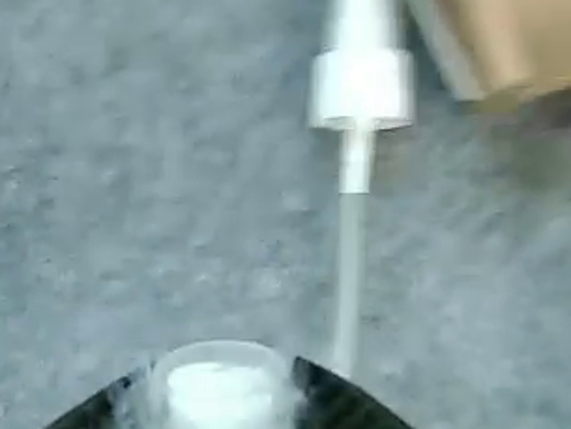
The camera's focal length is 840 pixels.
If I'm looking through this camera, how far away is pixel (x=143, y=100)? I need it in centimetres. Round it. Number only.
23

Camera distance of pixel (x=330, y=317)? I need it in centimetres. Round it. Number only.
23

Now find how far pixel (x=482, y=197) is from pixel (x=143, y=100). I need it in centimetres. Round it. Number only.
9

Find the distance between pixel (x=482, y=197) and the camera. I need it in centimetres. Round it. Number only.
23

